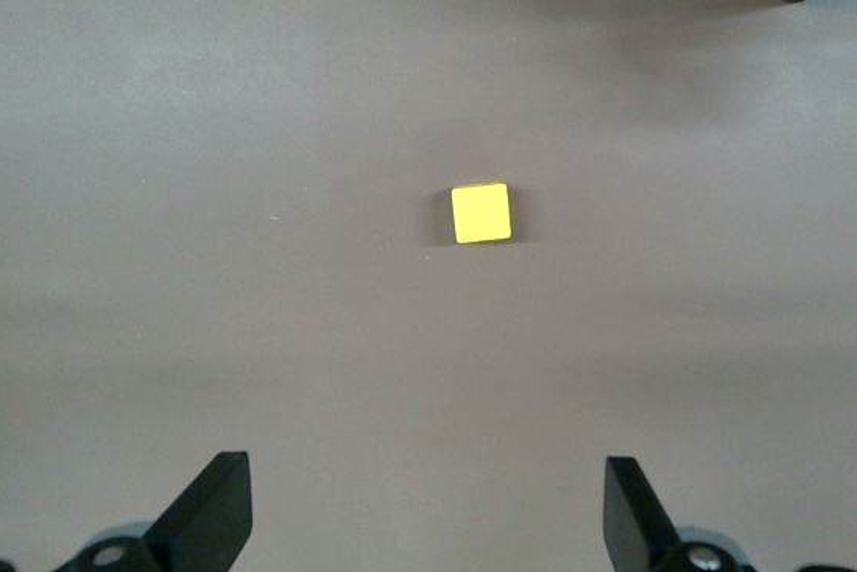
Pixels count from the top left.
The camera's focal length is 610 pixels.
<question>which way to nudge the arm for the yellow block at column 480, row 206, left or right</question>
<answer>Right, as far as I can tell.</answer>
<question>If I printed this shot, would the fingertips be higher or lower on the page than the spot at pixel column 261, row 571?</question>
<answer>The fingertips are higher in the shot.</answer>
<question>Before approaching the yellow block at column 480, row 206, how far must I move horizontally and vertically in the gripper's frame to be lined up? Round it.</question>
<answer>Move the gripper 1 in right and 2 in up.</answer>
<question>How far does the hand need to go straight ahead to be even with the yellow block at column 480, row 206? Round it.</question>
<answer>Still 15 in.</answer>
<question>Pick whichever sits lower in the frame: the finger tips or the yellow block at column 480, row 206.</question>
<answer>The finger tips are lower in the frame.</answer>
